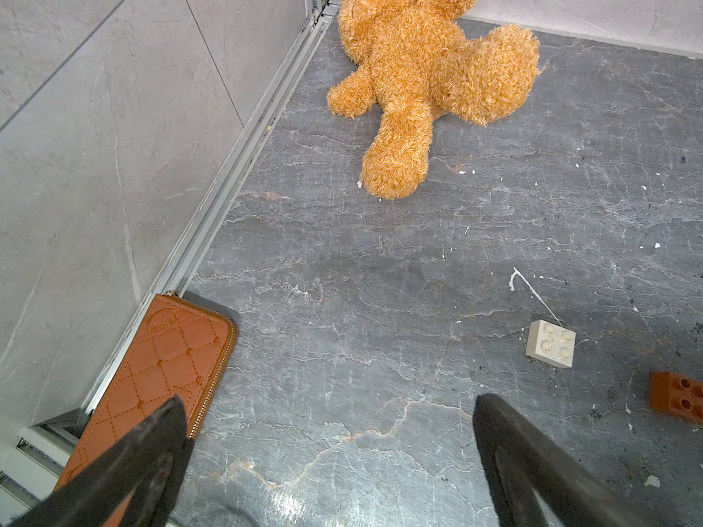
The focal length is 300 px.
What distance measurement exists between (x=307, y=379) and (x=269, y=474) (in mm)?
84

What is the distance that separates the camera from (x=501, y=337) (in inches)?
12.33

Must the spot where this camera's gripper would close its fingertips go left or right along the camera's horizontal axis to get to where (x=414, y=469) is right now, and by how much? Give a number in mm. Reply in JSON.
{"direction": "right", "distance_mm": 62}

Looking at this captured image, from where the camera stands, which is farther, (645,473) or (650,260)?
(650,260)

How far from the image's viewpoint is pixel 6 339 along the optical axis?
9.81 inches

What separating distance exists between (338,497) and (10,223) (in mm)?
355

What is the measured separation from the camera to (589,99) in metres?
0.41

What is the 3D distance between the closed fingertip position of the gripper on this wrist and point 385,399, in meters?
0.22

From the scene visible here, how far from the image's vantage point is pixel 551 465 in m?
0.07

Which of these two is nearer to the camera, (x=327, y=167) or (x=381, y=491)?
(x=381, y=491)

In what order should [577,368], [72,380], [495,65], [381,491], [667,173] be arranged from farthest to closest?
[667,173], [72,380], [577,368], [381,491], [495,65]

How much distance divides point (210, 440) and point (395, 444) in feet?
0.59

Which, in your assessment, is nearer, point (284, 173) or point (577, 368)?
point (577, 368)

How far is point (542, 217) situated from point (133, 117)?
18.26 inches

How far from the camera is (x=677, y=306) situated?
31.9 cm

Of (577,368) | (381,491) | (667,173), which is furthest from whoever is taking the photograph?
(667,173)

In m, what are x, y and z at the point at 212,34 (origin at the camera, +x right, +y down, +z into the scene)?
(-0.176, -0.271, 0.352)

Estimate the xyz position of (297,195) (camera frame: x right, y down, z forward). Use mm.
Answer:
(-71, -83, 374)

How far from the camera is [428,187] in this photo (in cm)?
37.2

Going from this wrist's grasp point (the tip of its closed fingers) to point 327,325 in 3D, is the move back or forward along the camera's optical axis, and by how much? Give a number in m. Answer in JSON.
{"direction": "forward", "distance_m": 0.224}

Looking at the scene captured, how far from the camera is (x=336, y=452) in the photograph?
0.28 metres

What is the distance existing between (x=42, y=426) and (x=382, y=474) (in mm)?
366

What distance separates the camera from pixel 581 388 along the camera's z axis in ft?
0.97

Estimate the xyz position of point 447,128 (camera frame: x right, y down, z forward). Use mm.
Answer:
(128, -172, 401)

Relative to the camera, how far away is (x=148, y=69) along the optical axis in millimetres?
288

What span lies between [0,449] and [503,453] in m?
0.45

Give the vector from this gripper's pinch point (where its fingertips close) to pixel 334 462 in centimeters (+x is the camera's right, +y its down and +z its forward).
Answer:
(-1.1, 12.6, 18.4)
